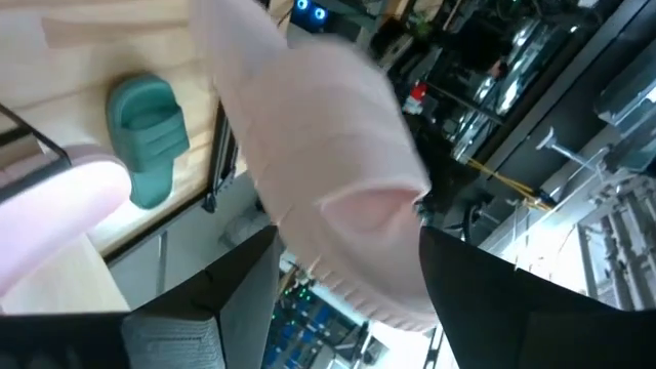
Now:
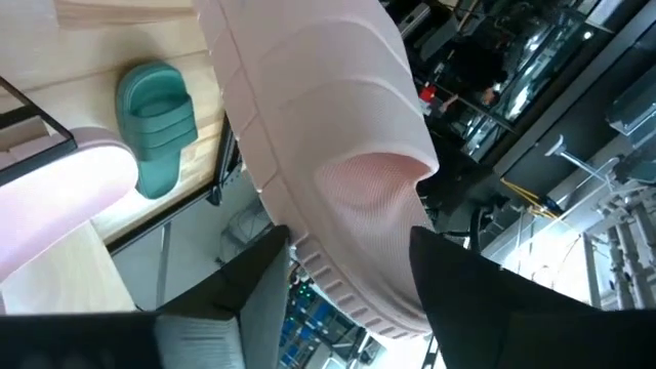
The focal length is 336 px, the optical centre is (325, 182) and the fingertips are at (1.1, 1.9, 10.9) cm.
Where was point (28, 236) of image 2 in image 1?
[26, 251]
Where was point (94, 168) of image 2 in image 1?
[88, 183]
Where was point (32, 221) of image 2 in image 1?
[29, 237]
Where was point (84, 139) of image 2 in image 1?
[77, 156]
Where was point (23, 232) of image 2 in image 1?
[21, 247]
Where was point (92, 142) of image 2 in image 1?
[85, 158]
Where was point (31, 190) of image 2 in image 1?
[28, 206]
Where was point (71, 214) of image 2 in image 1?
[66, 229]
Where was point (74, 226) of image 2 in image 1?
[70, 240]
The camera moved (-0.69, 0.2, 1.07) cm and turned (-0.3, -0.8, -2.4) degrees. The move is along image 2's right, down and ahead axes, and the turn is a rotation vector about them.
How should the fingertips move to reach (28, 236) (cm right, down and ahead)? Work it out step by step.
Same point in image 1: (26, 251)
Lens distortion: small
Without the rotation = (26, 251) rotated by (0.3, 0.8, 2.4) degrees = (32, 236)
Parallax in x = 32 - 28 = 4 px, too small to triangulate
Estimated depth ≈ 24.1 cm
Right of the camera ≈ -21.7 cm
Down from the camera ≈ 3.9 cm
From the fingertips = (right, down, depth) - fingertips = (-21.7, 3.9, 24.1) - (1.1, 1.9, 10.9) = (-22.8, 2.0, 13.2) cm
Between the fingers? no
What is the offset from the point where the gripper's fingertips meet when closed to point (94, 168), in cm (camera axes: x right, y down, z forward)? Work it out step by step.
Same point in image 1: (88, 183)
Lens distortion: small
Without the rotation = (88, 183) rotated by (0.3, 0.8, 2.4) degrees = (95, 172)
Parallax in y = 172 - 168 = 4 px, too small to triangulate
Estimated depth ≈ 25.1 cm
Right of the camera ≈ -17.5 cm
Down from the camera ≈ -1.0 cm
From the fingertips = (right, down, depth) - fingertips = (-17.5, -1.0, 25.1) - (1.1, 1.9, 10.9) = (-18.6, -2.9, 14.2) cm
Between the fingers? no
